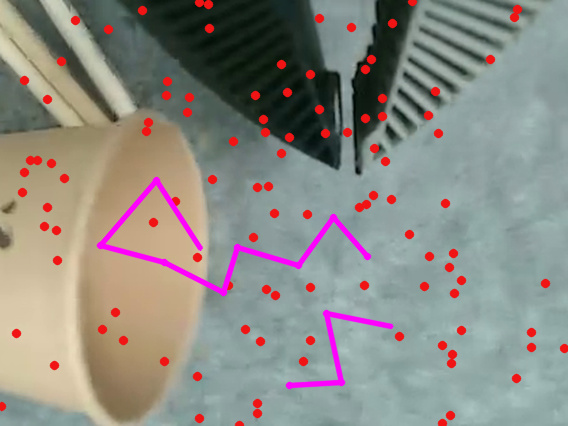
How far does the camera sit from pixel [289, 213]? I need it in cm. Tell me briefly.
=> I'd estimate 17.6 centimeters.
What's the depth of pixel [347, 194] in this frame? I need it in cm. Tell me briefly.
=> Pixel [347, 194] sits about 17.5 centimeters away.
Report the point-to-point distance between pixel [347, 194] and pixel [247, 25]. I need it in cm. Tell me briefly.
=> 8.9 centimeters or so.
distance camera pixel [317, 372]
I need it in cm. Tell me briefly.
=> About 17.9 centimeters from the camera.
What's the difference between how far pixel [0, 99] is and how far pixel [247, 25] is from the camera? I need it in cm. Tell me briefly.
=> About 8.5 centimeters.
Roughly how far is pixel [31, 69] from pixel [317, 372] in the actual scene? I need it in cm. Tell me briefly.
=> Just about 11.4 centimeters.
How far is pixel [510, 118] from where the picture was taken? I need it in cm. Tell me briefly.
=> About 17.0 centimeters from the camera.
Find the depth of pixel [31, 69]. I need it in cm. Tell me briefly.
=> Around 16.0 centimeters.
